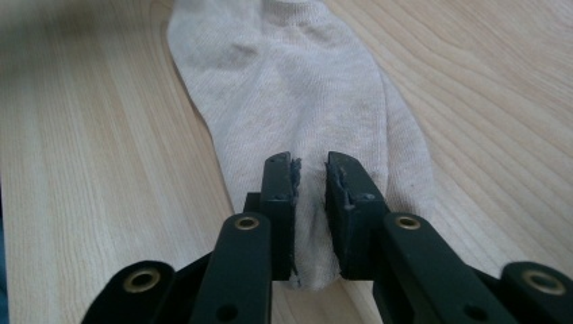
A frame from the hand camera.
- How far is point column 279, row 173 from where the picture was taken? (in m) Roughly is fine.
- Roughly 0.09 m from the viewpoint.
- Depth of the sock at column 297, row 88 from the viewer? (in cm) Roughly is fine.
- The sock at column 297, row 88 sits about 13 cm away.
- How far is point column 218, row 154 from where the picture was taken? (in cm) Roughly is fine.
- 13 cm from the camera.
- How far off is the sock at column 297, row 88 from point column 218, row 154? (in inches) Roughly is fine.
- Roughly 2 in.
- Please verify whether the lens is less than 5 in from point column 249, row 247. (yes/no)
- yes
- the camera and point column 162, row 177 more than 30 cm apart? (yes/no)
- no
